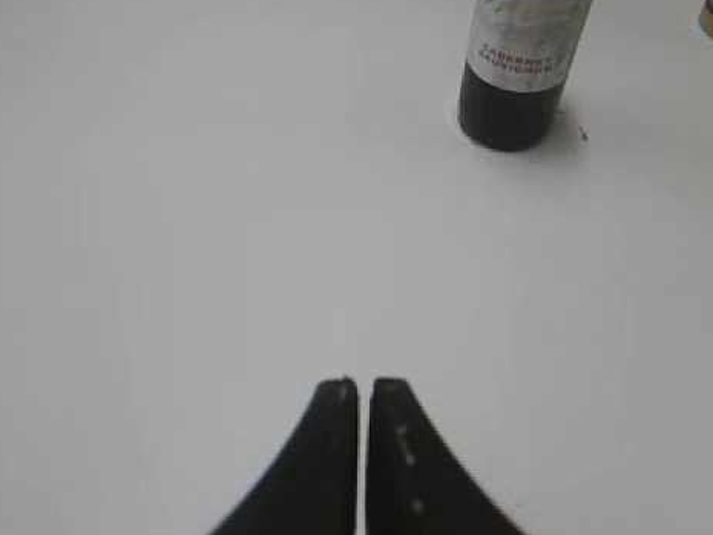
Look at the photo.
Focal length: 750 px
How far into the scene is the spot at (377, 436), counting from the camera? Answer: Approx. 99 millimetres
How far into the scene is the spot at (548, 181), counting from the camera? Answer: Approx. 458 millimetres
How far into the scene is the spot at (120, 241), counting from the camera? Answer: Approx. 423 millimetres
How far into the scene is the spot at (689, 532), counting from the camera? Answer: Approx. 335 millimetres
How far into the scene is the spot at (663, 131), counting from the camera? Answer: Approx. 485 millimetres
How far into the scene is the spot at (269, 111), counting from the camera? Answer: Approx. 490 millimetres
